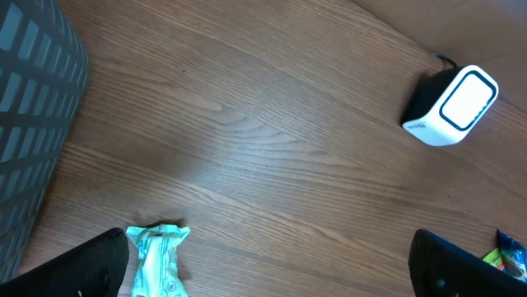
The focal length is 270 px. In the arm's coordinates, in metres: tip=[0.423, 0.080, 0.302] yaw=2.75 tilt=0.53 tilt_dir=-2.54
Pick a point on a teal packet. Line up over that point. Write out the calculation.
Teal packet: at (156, 240)
Going straight down, the gripper lands at: (200, 168)
Gap right in the picture ≈ -0.057 m
Gap up in the picture ≈ -0.088 m
Picture right, in the arm's axes = (cos(yaw), sin(yaw)) = (cos(2.75), sin(2.75)) = (-0.924, 0.382)
Picture up, in the arm's axes = (-sin(yaw), cos(yaw)) = (-0.382, -0.924)
Move = gap right × picture right + gap up × picture up = -0.057 × (-0.924, 0.382) + (-0.088) × (-0.382, -0.924) = (0.086, 0.060) m
Target = tip + move = (0.423, 0.080) + (0.086, 0.060) = (0.509, 0.140) m
Distance to move = √(0.086² + 0.060²) = 0.105 m
Lined up to begin with (within 0.02 m)? 0.105 ≥ 0.02, so no
